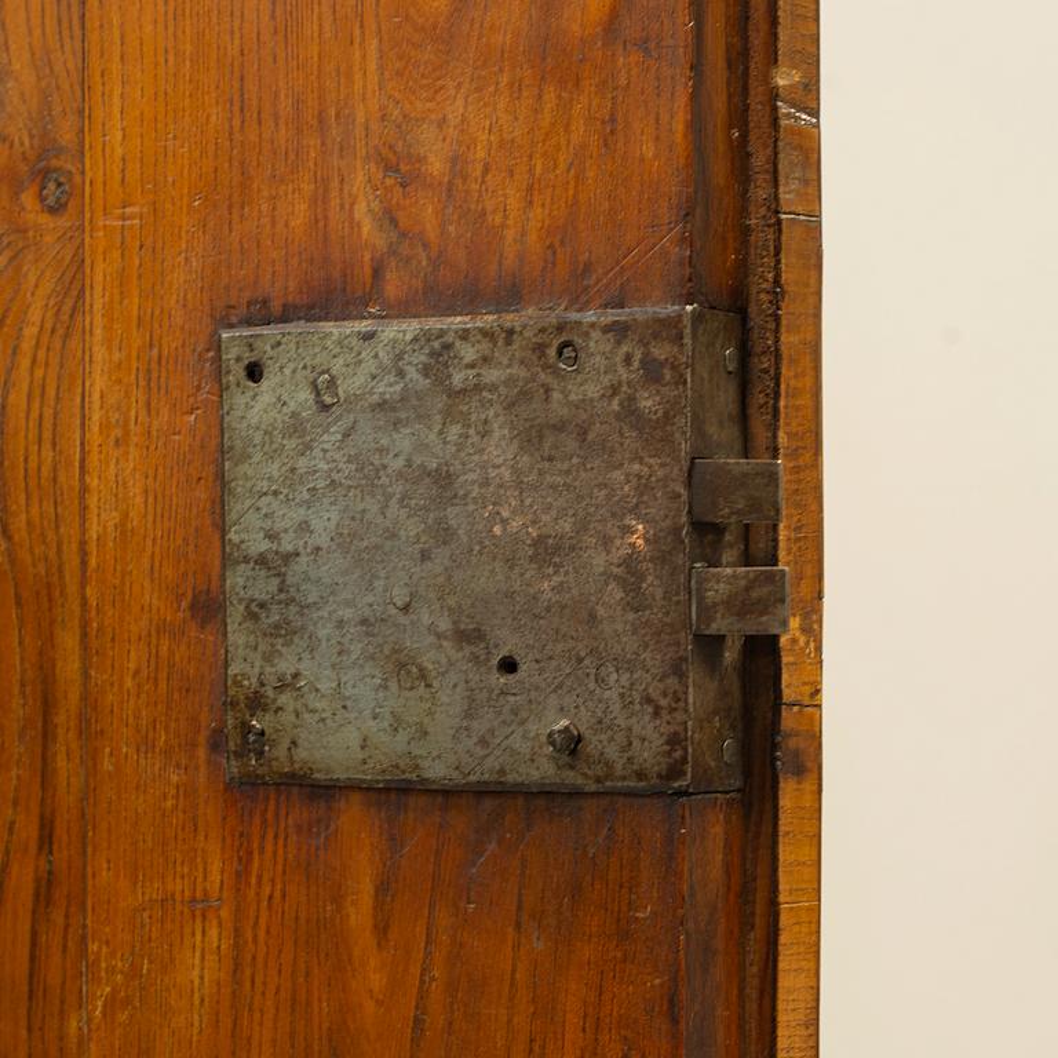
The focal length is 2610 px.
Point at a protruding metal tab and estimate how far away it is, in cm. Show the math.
Location: (739, 601)
Edges: (690, 599), (788, 601)
Apparent span = √((788 - 690)² + (601 - 599)²) = 98 px
Actual span ≈ 2.9 cm
Distance from the camera = focal length · actual span / apparent span = 2610 · 2.9 / 98 = 77.2 cm
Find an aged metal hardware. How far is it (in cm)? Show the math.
Location: (489, 553)
Edges: (225, 557), (774, 511)
Apparent span = √((774 - 225)² + (557 - 511)²) = 551 px
Actual span ≈ 16.5 cm
Distance from the camera = focal length · actual span / apparent span = 2610 · 16.5 / 551 = 78.2 cm
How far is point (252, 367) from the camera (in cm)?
80.9
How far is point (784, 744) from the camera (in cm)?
79.2
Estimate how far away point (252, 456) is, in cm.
80.7
